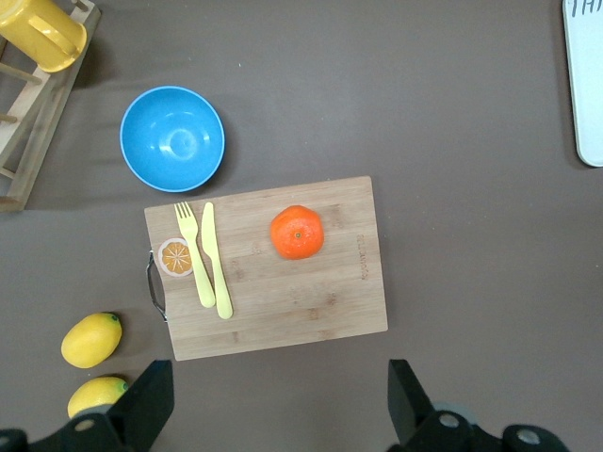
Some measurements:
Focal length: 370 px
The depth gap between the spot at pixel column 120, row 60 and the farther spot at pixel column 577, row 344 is 8 cm.
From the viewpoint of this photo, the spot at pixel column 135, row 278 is 55 cm away.
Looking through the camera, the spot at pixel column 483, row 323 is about 57 cm away.
